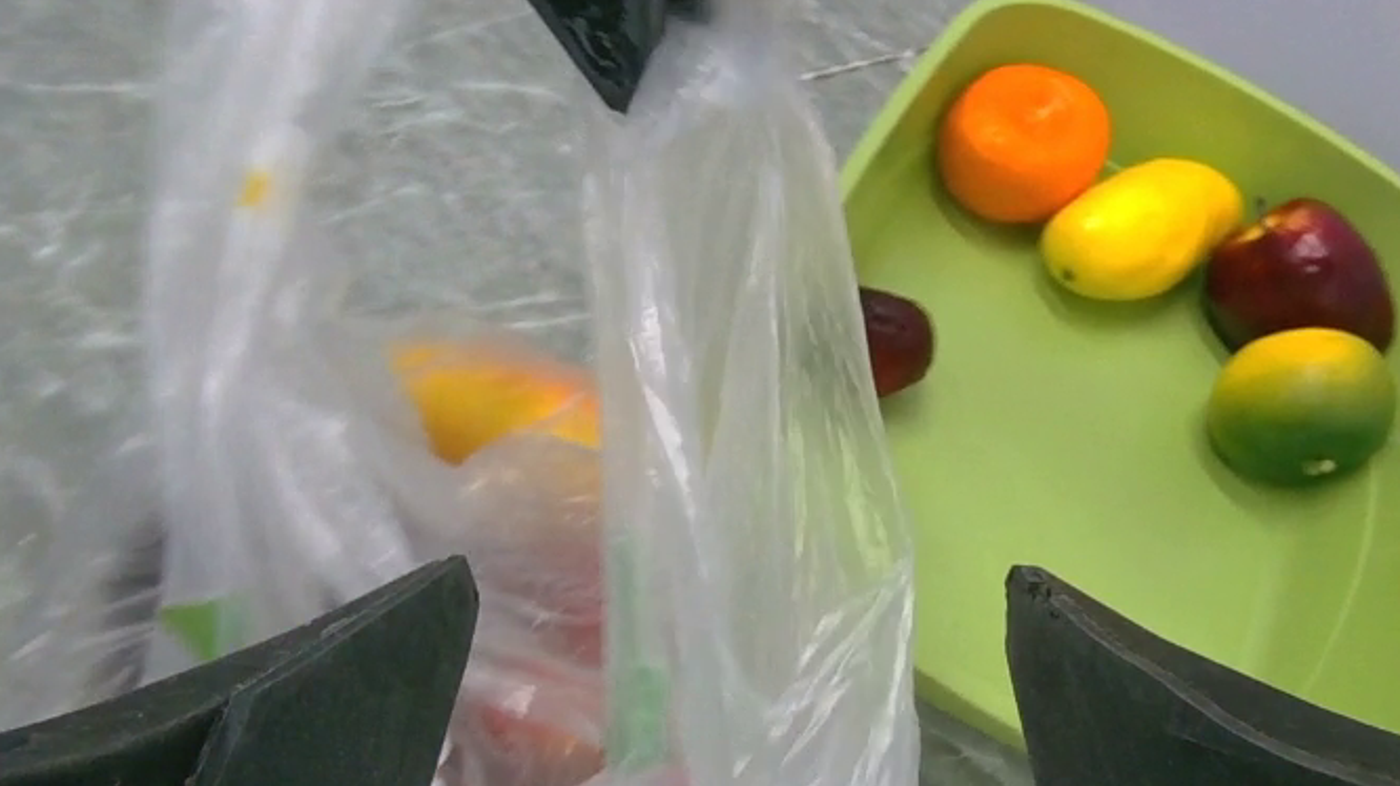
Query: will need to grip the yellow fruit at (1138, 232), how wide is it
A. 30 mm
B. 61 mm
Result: B.
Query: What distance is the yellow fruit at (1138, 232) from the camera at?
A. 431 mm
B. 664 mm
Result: A.
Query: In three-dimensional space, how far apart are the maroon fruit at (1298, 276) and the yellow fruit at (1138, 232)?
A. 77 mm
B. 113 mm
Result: A.
